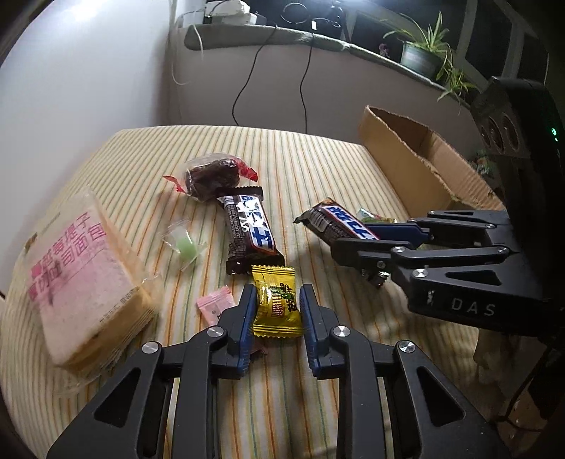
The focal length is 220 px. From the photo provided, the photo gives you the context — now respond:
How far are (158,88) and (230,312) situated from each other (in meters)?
0.589

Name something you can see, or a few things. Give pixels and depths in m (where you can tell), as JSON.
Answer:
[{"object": "potted plant", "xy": [424, 53]}, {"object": "cardboard box", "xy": [417, 161], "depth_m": 0.196}, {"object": "pink sachet", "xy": [216, 304], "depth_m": 0.121}, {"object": "striped cloth", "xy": [317, 165], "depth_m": 0.251}, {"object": "yellow candy packet", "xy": [278, 301], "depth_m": 0.116}]

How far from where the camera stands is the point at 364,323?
13.0 cm

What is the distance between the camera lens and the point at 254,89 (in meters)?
0.486

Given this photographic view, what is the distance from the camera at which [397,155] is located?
23.3cm

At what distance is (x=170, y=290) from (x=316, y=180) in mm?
178

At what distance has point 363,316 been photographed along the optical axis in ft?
0.436

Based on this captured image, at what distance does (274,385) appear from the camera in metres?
0.098

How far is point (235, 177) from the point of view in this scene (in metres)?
0.182

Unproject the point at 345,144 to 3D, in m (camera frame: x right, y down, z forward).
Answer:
(0.107, -0.144, 0.315)

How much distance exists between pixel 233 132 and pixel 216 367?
286 millimetres

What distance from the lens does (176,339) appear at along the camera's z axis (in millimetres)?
105

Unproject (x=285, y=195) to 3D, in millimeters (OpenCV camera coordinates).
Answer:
(7, -38, 204)

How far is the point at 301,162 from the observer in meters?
0.249

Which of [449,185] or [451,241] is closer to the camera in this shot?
[451,241]

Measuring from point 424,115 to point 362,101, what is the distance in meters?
0.252

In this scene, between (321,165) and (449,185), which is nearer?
(321,165)

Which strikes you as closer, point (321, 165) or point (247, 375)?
point (247, 375)
